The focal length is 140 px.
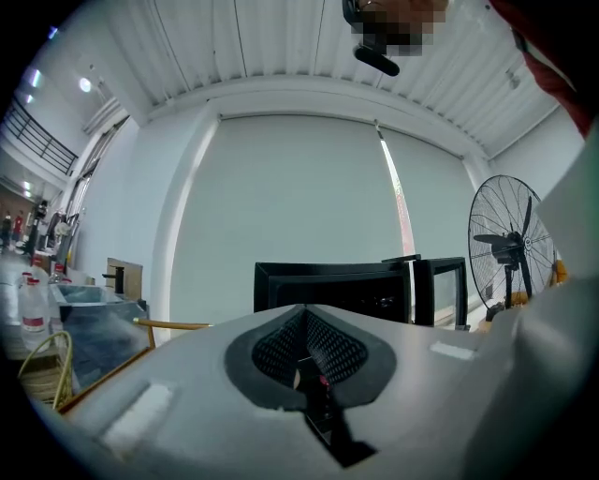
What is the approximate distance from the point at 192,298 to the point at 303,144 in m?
1.428

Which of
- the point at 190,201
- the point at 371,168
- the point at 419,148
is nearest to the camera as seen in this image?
the point at 190,201

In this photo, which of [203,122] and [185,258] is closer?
[185,258]

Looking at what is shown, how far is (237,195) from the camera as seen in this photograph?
0.929 m

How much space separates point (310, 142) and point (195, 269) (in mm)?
1332

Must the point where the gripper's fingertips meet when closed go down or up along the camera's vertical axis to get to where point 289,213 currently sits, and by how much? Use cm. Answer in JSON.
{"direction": "up", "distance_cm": 21.3}

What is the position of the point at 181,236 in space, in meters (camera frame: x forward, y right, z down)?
(0.829, -0.853, -0.005)

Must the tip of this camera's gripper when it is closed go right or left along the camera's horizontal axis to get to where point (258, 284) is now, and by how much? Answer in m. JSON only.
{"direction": "left", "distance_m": 0.070}

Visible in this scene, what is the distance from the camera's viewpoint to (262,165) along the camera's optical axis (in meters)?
1.000

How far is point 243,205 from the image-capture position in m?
0.912

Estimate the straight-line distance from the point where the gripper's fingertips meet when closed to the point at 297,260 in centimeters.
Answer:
74.7

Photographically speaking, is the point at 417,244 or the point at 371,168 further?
the point at 371,168

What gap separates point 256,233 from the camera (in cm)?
87.3

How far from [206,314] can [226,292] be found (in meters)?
0.206

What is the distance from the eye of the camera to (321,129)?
1.140 metres

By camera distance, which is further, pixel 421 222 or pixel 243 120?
pixel 243 120

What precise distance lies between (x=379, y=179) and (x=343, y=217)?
1.688ft

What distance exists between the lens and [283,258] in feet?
2.782

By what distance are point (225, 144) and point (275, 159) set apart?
1.743 feet

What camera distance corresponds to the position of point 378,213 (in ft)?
3.167

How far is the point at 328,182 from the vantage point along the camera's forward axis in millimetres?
995

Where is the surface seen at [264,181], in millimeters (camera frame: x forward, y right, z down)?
(965, -263, -407)

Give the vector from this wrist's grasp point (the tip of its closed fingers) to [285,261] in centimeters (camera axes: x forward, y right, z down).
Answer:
(73.5, -9.8, 9.0)

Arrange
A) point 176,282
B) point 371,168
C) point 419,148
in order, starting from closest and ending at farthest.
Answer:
point 176,282 < point 371,168 < point 419,148

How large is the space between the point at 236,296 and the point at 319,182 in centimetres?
95.2

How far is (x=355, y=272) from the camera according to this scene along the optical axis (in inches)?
9.86

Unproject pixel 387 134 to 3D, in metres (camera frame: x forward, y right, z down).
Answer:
(1.208, 0.966, -1.142)
